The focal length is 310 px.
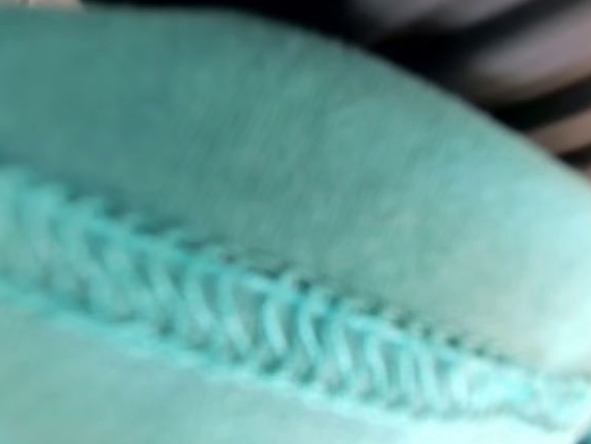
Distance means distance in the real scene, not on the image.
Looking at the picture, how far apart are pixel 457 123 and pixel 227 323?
1.94 inches

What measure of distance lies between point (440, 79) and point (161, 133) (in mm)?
54

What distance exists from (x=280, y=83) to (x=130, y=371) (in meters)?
0.049

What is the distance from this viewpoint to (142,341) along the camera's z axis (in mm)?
45

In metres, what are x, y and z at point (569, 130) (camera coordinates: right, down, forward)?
(0.059, -0.020, 0.068)

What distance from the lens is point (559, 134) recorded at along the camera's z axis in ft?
0.223

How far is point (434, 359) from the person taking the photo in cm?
5.0

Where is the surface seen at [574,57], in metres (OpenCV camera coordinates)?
(0.054, -0.032, 0.060)

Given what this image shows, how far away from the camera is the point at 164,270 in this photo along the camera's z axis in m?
0.047

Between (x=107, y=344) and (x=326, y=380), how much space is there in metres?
0.033

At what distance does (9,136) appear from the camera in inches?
1.88

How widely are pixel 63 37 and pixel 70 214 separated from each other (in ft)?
0.090

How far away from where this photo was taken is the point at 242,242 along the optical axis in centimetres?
5.0

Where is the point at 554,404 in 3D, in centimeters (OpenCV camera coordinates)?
(4.8, 3.4, 5.6)

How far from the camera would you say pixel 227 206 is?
0.164 feet

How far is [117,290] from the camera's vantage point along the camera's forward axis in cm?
4.6

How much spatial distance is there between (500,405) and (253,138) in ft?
0.206

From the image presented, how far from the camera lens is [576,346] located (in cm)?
5.9
